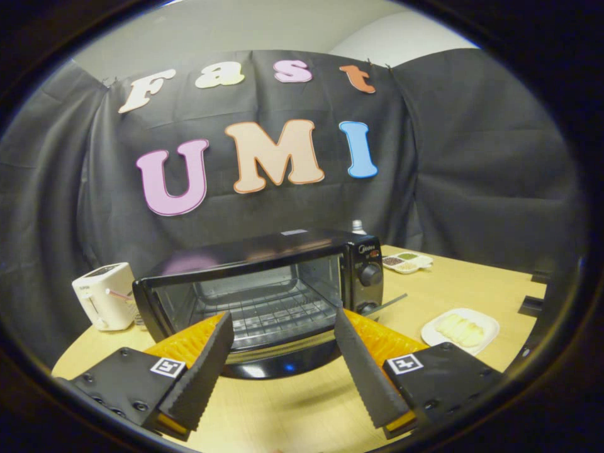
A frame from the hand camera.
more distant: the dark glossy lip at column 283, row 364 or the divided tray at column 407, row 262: the divided tray
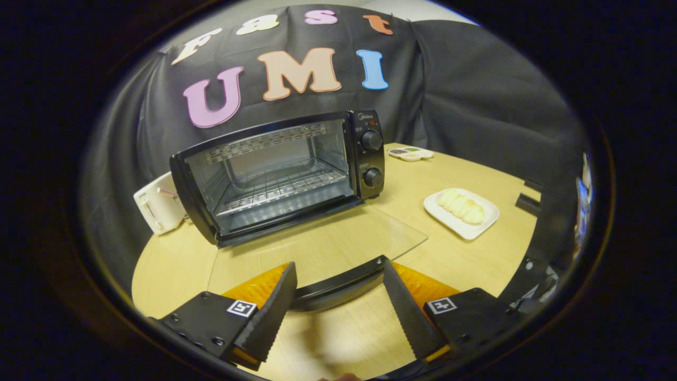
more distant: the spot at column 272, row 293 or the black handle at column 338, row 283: the black handle at column 338, row 283
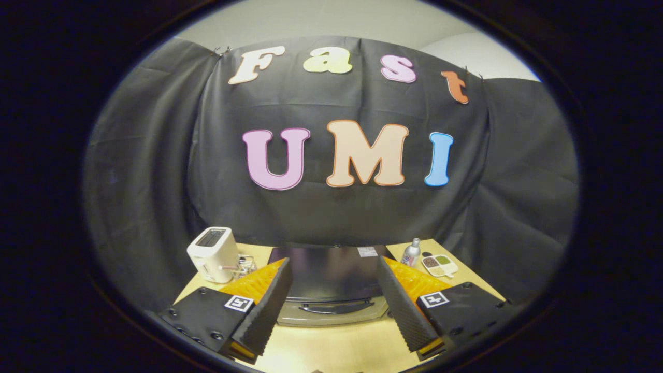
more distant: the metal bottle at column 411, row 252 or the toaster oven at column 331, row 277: the metal bottle
